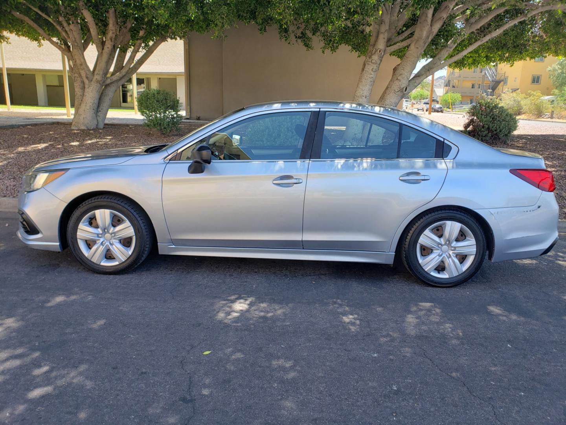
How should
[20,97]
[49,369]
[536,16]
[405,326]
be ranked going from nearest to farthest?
[49,369]
[405,326]
[536,16]
[20,97]

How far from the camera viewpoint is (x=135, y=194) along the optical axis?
445 centimetres

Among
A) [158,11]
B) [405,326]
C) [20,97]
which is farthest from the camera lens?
[20,97]

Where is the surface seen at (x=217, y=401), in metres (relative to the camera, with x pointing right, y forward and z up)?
(-0.40, 2.80, -1.14)

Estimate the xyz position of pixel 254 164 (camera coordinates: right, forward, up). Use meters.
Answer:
(-0.27, 4.41, 0.46)

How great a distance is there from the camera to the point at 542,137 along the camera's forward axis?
1475 centimetres

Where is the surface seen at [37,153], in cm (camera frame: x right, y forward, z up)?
(-532, 1003, 127)

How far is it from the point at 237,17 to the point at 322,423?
10.9 metres

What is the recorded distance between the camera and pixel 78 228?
4.54m

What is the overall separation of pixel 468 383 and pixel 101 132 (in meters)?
12.5

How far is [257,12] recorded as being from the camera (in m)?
11.2

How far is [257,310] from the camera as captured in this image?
3.98 meters

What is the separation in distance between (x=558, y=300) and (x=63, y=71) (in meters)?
22.8

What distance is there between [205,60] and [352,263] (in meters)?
16.7

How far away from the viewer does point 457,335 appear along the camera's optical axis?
3650 millimetres

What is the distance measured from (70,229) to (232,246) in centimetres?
159

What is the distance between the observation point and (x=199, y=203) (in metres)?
4.42

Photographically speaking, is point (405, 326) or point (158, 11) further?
point (158, 11)

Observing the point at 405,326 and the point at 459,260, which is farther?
the point at 459,260

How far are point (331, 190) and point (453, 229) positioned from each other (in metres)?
1.22

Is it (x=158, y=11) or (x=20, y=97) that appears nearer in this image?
(x=158, y=11)

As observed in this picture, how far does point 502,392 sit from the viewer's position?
296 centimetres

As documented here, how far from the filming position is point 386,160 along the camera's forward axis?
4.43m
